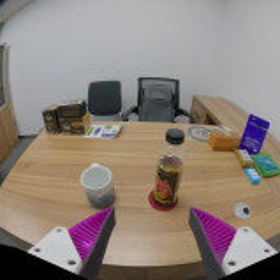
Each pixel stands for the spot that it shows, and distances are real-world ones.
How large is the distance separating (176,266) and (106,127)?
0.735 metres

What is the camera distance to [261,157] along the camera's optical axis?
1.892 feet

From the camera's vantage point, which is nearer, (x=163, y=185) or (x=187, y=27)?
(x=163, y=185)

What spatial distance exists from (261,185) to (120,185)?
56.1 cm

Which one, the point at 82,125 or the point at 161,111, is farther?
the point at 161,111

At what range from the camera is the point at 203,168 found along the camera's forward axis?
1.848 ft

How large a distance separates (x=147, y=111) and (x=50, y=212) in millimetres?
1207

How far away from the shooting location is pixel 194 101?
5.037ft

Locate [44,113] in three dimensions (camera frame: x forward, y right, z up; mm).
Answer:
(720, -527, 155)

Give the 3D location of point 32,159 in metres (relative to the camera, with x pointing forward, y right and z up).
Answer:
(0.591, -0.513, -0.078)

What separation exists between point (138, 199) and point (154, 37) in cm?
177.4

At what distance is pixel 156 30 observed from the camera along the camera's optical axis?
147.6cm

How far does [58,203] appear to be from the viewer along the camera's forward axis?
0.411 meters

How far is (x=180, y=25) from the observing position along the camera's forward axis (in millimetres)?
1417

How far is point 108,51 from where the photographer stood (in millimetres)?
1613

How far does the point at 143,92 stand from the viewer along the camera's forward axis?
149.1cm

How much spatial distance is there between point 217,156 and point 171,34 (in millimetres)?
1595

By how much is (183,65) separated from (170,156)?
1715mm

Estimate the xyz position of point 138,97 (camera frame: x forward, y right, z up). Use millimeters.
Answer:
(1517, -23, 428)

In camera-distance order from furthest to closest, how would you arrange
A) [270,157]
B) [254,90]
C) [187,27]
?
[187,27] > [254,90] > [270,157]

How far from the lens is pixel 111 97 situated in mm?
1646

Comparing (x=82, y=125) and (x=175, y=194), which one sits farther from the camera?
(x=82, y=125)

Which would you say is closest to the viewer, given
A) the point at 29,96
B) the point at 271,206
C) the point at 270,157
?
the point at 271,206
